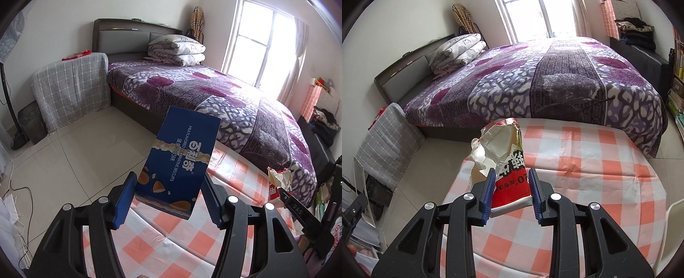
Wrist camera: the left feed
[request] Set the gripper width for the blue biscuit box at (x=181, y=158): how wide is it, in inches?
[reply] 2.0 in
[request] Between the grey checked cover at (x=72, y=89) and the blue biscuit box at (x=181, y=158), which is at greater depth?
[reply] the grey checked cover
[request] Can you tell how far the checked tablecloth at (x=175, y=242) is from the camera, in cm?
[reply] 25.2 cm
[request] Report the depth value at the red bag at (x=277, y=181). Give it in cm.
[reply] 17.7 cm
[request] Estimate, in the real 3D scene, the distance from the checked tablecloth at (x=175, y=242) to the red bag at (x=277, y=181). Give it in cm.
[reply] 26.4 cm
